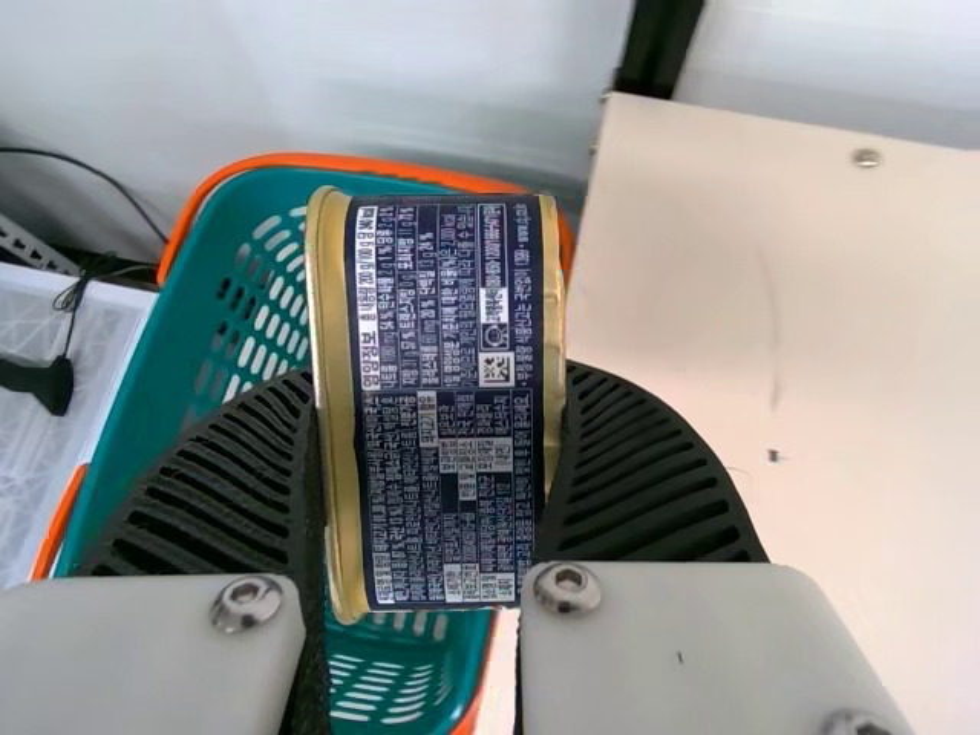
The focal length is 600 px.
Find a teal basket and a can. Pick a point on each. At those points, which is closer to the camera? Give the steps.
Teal basket: pixel (225, 328), depth ~ 47.2 cm
Can: pixel (437, 291), depth ~ 11.1 cm
Depths: 11.1 < 47.2
Answer: can
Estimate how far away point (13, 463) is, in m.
0.619
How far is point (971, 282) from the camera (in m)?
0.359
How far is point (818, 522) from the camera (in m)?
0.321
